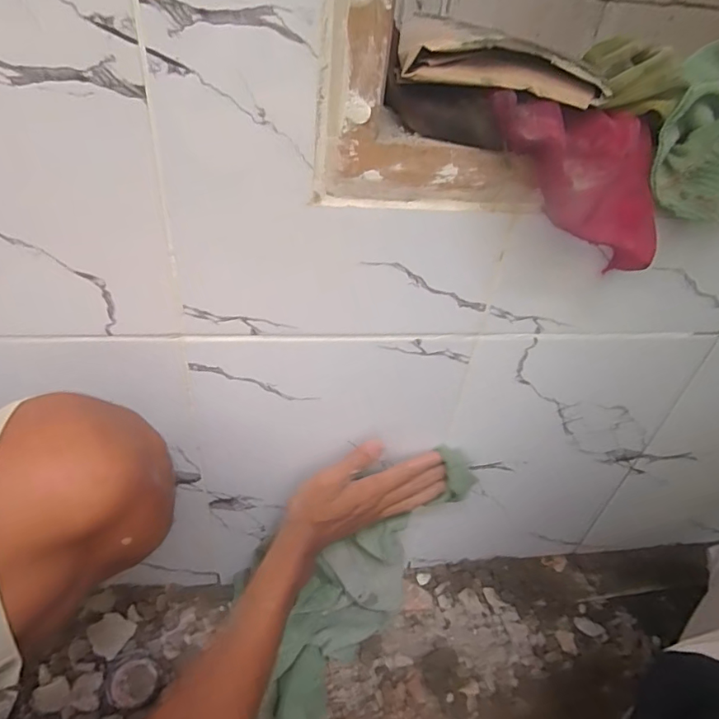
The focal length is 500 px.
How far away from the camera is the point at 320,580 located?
0.61 m

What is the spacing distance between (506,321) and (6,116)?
0.38m

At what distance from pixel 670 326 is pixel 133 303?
481mm

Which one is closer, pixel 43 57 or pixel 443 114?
pixel 43 57

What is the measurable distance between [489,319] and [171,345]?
26.9cm

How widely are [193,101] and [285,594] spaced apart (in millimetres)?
375

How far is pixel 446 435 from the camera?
1.734 ft

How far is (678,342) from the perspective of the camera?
1.619ft

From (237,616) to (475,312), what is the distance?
32.2 cm

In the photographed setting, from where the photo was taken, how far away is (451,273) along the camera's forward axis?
0.40 metres

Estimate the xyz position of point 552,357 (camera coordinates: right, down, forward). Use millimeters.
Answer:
(185, -2, 475)

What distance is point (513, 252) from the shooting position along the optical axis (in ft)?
1.30

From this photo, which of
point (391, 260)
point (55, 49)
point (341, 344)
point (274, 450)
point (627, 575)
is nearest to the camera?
point (55, 49)

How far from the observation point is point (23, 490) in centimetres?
26.2

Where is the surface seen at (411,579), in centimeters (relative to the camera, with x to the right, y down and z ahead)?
(7.2, 30.3, 68.6)

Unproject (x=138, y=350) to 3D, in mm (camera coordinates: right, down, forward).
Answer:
(-179, -8, 403)

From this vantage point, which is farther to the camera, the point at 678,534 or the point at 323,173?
the point at 678,534

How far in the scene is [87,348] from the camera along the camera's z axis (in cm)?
39.6

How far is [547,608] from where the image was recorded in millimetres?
684

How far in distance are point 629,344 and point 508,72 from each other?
28.9 cm

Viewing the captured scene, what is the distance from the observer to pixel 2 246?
1.101ft

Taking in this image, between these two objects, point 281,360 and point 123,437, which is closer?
point 123,437

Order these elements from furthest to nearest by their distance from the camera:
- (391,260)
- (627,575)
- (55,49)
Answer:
(627,575), (391,260), (55,49)
